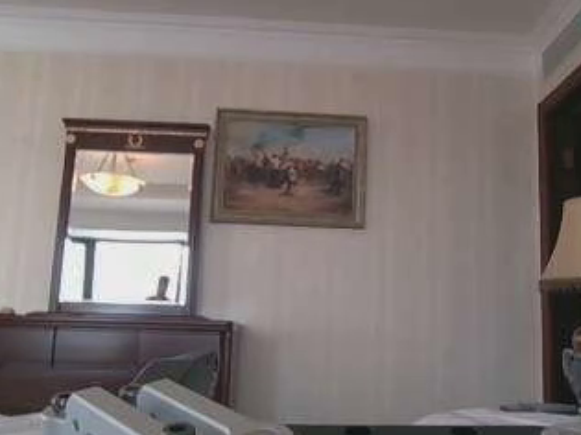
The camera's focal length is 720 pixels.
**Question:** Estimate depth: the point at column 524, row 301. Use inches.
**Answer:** 145 in

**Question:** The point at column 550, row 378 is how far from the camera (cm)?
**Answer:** 353 cm

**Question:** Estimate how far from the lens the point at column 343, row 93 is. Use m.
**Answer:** 3.88 m

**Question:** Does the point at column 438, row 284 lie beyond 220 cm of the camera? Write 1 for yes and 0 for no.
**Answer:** 1

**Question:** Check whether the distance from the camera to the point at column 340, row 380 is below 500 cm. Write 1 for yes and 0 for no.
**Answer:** 1

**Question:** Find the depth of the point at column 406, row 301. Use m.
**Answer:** 3.69 m

